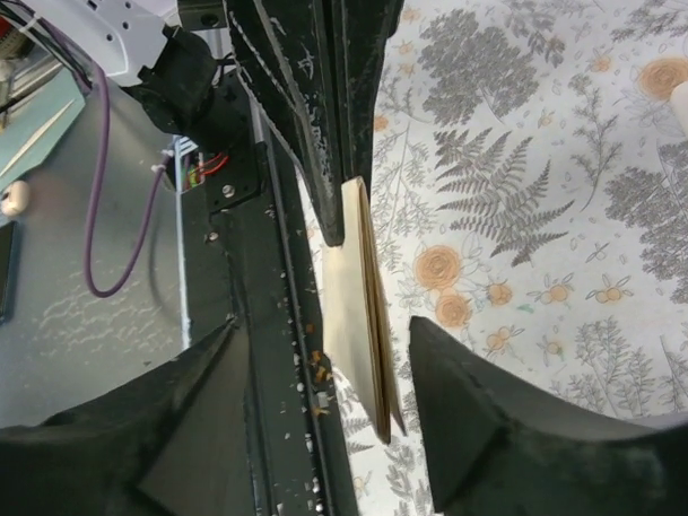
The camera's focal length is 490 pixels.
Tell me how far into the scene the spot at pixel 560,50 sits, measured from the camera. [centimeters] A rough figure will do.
Approximately 45 centimeters.
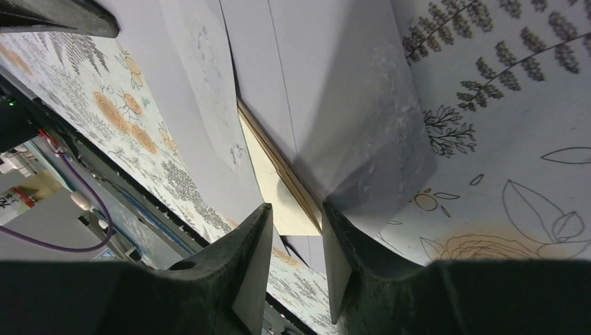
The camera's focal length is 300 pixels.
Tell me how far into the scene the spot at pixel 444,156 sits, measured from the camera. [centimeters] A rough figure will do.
Approximately 10 centimeters.
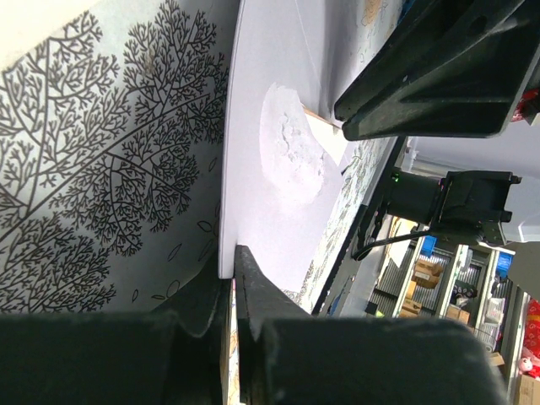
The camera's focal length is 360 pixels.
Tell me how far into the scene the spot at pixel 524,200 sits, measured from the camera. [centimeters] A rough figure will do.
Approximately 42 centimeters.
